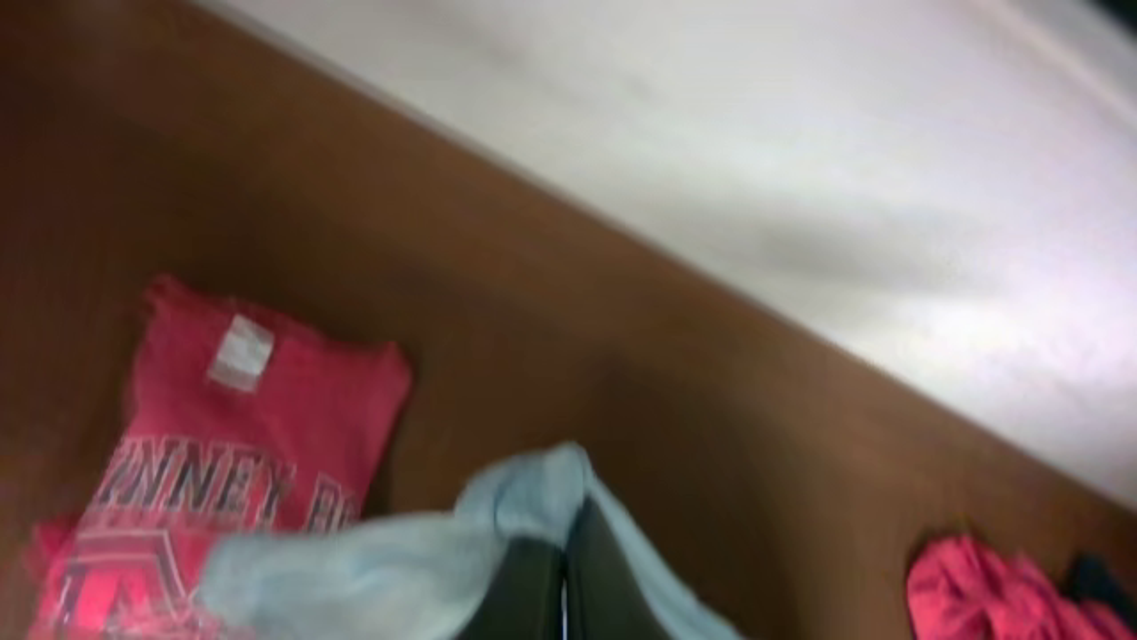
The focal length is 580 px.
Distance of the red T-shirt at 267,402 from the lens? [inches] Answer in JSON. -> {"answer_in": 16.2}
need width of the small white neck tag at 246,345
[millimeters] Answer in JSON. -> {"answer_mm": 34}
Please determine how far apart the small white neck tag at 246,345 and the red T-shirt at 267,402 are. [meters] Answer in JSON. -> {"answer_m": 0.045}
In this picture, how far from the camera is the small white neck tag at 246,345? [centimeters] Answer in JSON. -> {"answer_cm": 41.7}
